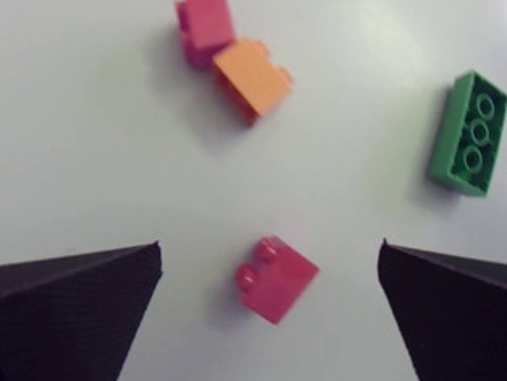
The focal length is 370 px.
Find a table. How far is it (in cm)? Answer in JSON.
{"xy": [8, 86], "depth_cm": 16.6}
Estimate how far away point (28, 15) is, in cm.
16.9
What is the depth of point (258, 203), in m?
0.180
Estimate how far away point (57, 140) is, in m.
0.168
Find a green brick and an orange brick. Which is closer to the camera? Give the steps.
Green brick: at (468, 132), depth: about 17.8 cm
Orange brick: at (250, 77), depth: about 15.2 cm
Compare the depths: 15.2 < 17.8
Closer to the camera: orange brick
